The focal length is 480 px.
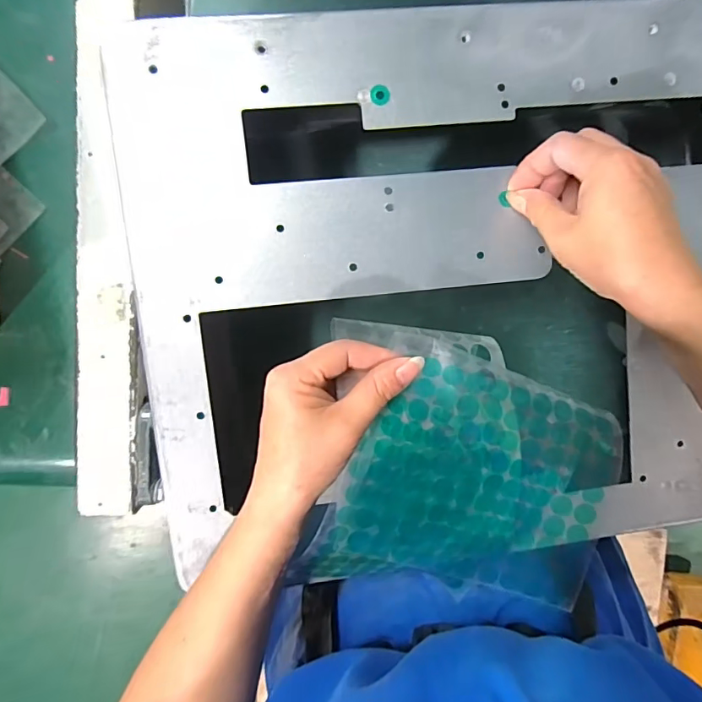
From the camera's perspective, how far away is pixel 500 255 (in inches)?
11.40

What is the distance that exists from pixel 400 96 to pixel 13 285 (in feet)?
1.18

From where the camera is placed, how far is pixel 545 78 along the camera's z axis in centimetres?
26.7

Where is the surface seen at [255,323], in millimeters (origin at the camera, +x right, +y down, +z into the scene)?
(-71, -23, 371)

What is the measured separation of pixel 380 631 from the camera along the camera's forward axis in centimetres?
35.4

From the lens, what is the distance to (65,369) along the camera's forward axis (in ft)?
1.40

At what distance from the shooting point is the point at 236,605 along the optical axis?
0.27 meters

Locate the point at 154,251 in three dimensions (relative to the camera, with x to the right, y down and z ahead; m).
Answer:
(-0.113, -0.059, 0.282)

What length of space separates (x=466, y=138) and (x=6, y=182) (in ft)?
1.26

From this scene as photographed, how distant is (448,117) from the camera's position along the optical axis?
0.28 m

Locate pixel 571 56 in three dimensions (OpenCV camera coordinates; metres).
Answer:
(0.135, -0.180, 0.265)

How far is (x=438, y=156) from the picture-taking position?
0.40 metres

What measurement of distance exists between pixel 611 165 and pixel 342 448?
0.19 m

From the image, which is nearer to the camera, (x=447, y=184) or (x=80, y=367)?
(x=447, y=184)

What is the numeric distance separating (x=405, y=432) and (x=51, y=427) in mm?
326

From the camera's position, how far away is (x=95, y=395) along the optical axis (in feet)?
1.42

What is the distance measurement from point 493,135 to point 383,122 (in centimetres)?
17.5

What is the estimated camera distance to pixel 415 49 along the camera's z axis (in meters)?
0.26

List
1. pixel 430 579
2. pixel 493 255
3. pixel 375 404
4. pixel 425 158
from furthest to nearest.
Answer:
1. pixel 425 158
2. pixel 430 579
3. pixel 493 255
4. pixel 375 404

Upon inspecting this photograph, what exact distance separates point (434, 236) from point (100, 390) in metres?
0.32

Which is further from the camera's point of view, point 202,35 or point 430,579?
point 430,579

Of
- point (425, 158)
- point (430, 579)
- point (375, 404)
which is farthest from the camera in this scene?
point (425, 158)
